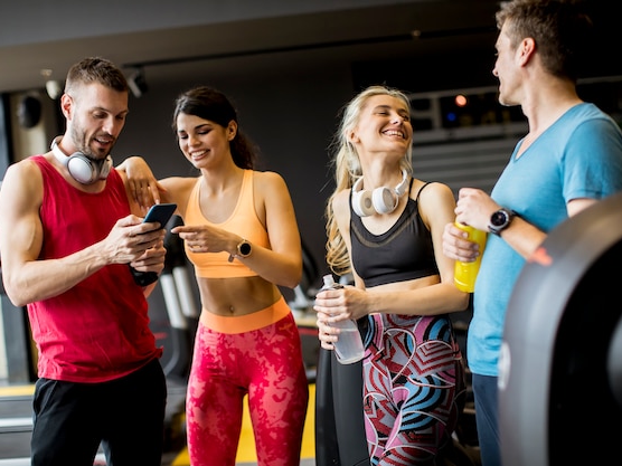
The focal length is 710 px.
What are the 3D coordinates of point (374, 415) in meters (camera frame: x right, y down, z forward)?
(0.17, 0.49, 1.90)

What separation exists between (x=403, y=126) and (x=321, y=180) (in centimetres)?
483

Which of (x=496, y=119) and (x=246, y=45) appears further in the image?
(x=496, y=119)

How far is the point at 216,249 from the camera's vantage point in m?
2.00

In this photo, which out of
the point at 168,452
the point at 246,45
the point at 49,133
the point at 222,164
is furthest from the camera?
the point at 49,133

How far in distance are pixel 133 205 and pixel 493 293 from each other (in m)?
1.16

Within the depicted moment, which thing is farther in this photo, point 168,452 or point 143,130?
point 143,130

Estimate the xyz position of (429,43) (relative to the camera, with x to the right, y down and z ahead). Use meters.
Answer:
(1.00, -1.62, 6.04)

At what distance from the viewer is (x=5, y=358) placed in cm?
650

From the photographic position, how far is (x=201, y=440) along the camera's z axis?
2.17 metres

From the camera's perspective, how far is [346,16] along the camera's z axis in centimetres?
476

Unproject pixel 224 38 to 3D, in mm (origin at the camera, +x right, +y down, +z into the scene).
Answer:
(-631, -1416, 5161)

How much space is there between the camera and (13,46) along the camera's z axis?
4.82 metres

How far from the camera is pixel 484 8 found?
493 centimetres

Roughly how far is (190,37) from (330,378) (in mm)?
3387

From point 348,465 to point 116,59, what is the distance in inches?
173

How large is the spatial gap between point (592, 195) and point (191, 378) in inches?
54.9

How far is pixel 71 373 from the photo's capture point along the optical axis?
1.82 m

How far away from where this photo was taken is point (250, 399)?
2.19 m

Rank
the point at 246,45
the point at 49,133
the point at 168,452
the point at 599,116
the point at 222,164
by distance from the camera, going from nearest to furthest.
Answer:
the point at 599,116
the point at 222,164
the point at 168,452
the point at 246,45
the point at 49,133

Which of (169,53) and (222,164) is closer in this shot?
(222,164)

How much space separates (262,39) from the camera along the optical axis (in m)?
5.30

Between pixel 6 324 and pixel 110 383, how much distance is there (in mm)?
5078
